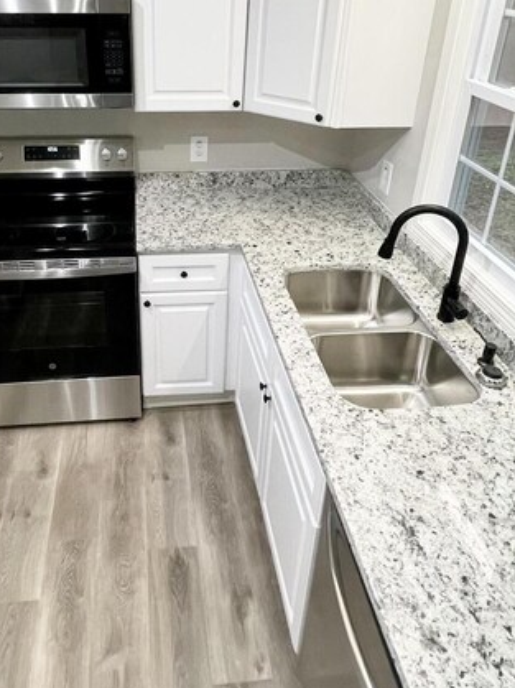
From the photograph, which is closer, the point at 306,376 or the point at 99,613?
the point at 306,376

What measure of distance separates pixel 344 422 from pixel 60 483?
1.38m

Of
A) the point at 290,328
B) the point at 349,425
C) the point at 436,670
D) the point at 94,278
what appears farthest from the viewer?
the point at 94,278

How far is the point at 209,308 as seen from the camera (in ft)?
7.50

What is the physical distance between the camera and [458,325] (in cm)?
172

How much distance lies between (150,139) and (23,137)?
561 millimetres

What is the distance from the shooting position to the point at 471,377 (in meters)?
1.55

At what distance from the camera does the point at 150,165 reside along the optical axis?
248 centimetres

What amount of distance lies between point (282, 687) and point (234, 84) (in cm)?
200

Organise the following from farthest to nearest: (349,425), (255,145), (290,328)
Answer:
(255,145) > (290,328) > (349,425)

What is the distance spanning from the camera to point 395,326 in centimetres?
187

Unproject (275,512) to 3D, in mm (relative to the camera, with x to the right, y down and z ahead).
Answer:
(39, 498, 1908)

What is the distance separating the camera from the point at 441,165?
1.92 metres

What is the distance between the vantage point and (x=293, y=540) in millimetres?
1679

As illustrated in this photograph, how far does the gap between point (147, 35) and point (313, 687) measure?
206 centimetres

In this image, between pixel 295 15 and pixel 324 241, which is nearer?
pixel 295 15

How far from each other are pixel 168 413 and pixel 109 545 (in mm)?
678

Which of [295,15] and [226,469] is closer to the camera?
[295,15]

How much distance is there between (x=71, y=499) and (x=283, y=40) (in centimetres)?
189

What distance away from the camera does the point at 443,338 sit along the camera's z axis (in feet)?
5.51

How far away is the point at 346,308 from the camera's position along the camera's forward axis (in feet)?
6.81

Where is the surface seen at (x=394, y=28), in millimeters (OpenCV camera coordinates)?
(458, -1071, 1793)

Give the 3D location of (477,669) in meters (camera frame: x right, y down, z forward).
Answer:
(0.31, 0.46, 0.98)
